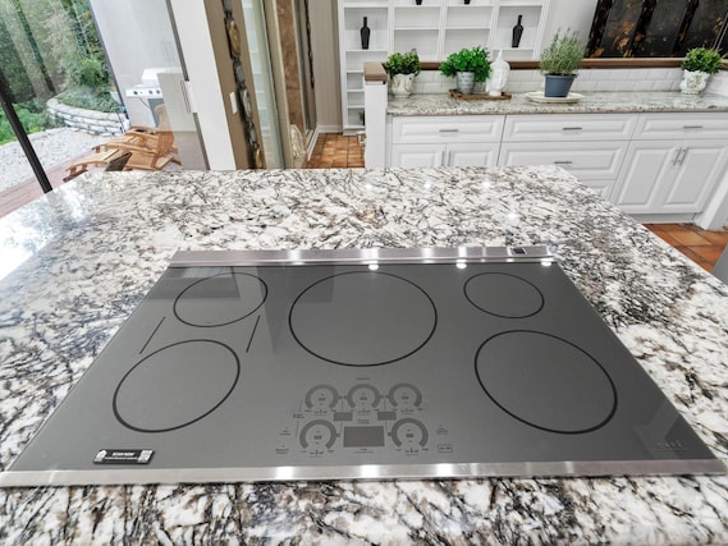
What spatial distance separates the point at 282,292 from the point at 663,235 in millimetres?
3176

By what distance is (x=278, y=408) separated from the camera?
1.57 ft

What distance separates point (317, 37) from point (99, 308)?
18.1 ft

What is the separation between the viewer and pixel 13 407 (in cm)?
51

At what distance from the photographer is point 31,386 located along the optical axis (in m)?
0.54

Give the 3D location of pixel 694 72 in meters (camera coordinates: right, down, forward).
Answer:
(2.33, -1.42, 2.69)

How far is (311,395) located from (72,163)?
3.22m

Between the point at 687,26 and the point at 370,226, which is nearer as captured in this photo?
the point at 370,226

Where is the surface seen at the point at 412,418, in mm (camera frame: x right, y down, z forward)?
(59, 177, 464)

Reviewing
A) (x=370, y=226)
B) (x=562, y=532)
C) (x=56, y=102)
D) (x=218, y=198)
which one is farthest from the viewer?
(x=56, y=102)

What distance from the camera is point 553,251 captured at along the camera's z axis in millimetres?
812

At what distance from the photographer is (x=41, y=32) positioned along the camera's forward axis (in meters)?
1.94

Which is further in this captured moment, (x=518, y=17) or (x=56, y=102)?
(x=518, y=17)

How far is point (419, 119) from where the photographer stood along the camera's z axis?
2.52 metres

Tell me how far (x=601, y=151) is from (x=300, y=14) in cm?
384

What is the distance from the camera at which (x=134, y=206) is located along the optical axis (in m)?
1.06

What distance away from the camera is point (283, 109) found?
3437 millimetres

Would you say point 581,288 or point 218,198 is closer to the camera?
point 581,288

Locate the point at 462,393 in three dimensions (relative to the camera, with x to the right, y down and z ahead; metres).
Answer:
(0.13, 0.16, 0.50)

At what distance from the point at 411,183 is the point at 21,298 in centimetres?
96

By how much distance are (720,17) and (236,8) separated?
5.33 meters

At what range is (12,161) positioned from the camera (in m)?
2.04

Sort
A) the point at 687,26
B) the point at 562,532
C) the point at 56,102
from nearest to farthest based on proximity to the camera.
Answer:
the point at 562,532 < the point at 56,102 < the point at 687,26
